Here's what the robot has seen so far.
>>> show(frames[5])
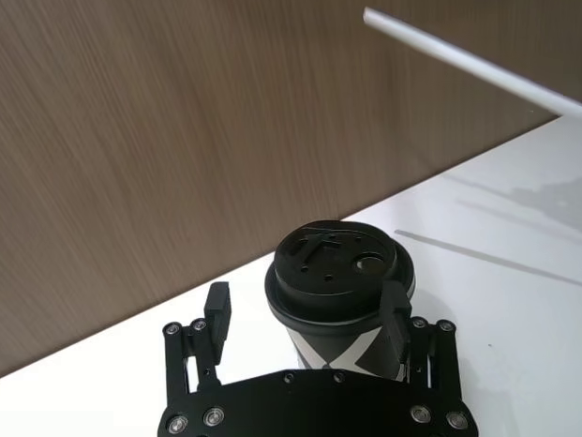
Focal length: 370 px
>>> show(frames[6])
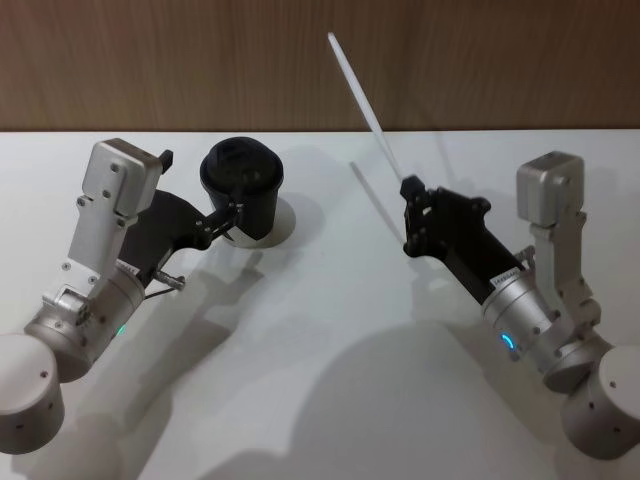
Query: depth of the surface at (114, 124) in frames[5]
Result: The depth is 28.2 cm.
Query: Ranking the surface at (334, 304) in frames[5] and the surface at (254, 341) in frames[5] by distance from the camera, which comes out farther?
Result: The surface at (254, 341) in frames[5] is the farther one.
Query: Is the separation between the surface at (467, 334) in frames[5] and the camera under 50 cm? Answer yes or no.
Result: yes
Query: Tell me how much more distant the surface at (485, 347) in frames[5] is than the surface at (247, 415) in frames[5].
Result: 16.7 cm.
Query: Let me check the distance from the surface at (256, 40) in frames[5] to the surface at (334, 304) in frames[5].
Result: Just about 22.8 cm.
